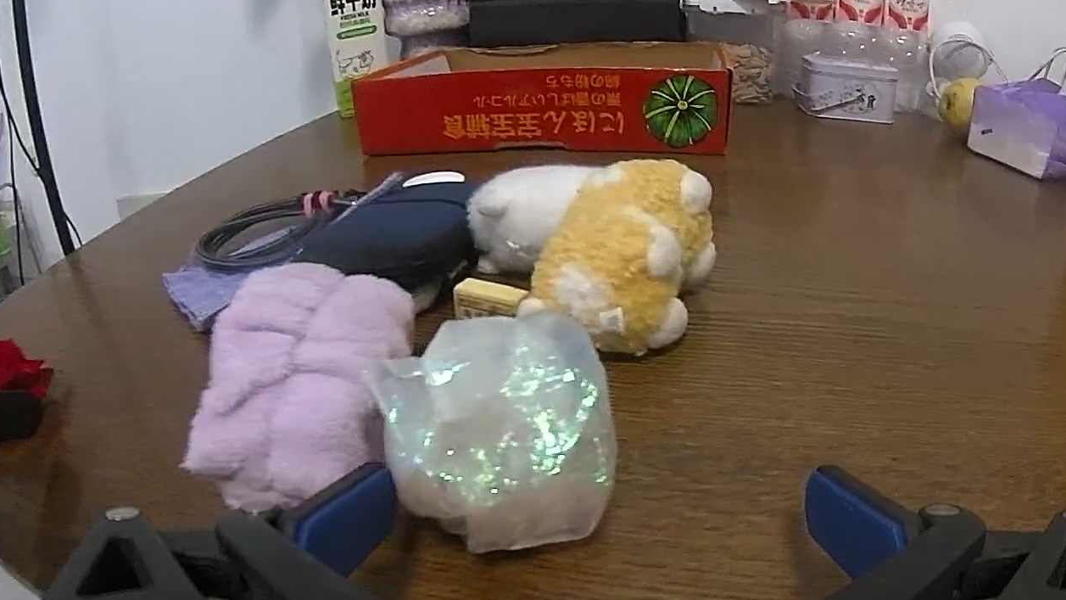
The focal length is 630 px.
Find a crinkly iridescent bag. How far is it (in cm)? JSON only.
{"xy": [499, 429], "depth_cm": 14.4}
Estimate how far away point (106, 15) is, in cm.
88.0
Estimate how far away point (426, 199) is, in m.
0.314
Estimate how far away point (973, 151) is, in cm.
54.1
